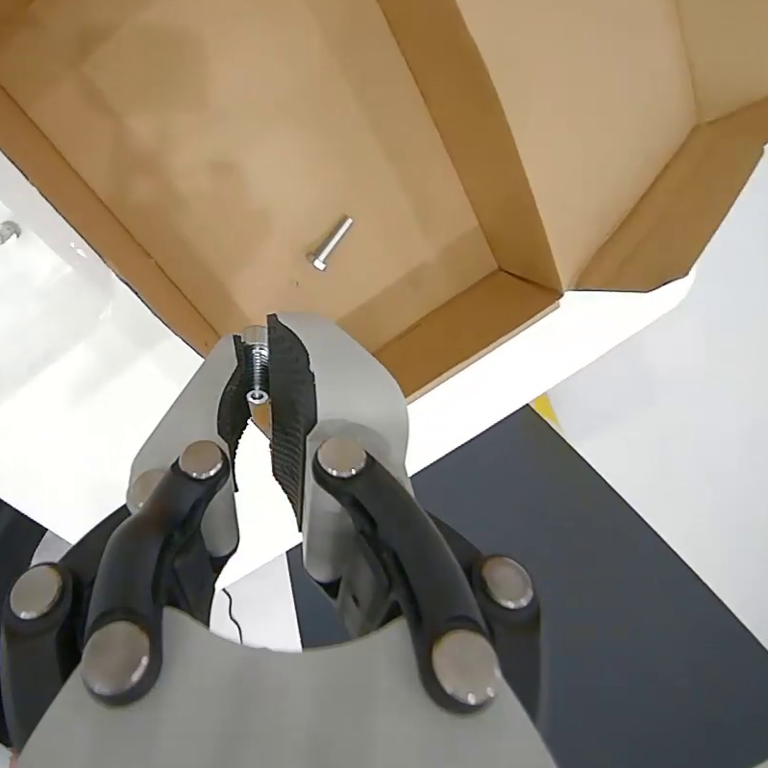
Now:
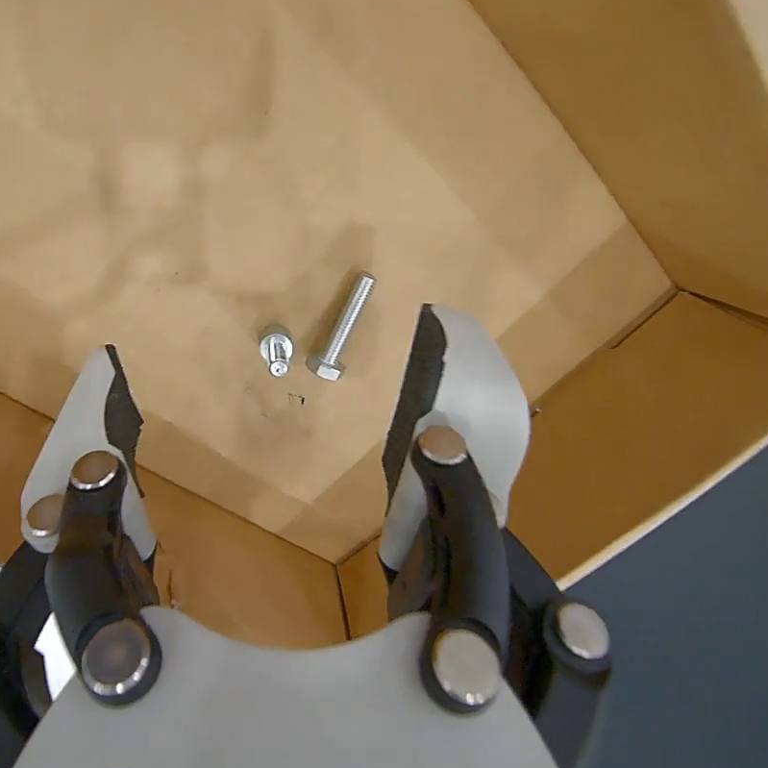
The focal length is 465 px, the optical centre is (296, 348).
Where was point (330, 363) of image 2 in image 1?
[320, 261]
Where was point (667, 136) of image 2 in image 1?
[492, 178]
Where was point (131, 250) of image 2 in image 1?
[235, 172]
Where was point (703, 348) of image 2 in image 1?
[505, 294]
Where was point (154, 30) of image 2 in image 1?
[283, 71]
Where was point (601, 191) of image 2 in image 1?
[468, 205]
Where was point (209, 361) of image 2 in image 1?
[254, 246]
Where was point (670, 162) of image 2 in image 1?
[494, 191]
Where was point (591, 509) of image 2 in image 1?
[440, 362]
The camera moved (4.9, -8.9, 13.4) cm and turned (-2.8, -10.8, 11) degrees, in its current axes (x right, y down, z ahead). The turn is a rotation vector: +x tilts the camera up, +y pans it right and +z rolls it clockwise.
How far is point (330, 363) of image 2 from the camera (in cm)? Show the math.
Match in image 1: (320, 261)
Lens distortion: small
Without the rotation = (320, 261) rotated by (2.8, 10.8, -11) degrees = (390, 223)
Disparity in y = 223 - 363 = -140 px
Pixels from centre = 223 - 348 = -125 px
Depth = (focal length × move down - pixels from centre × move ahead) / disparity = (465 × (-8.9) - (-125) × 13.4) / (-140) = (-4138.5 - (-1675)) / (-140) = -2463.5 / (-140) = 17.6 cm
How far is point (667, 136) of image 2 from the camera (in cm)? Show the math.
Match in image 1: (492, 178)
Lens distortion: too large to triangulate
Depth by eye ≈ 11.4 cm
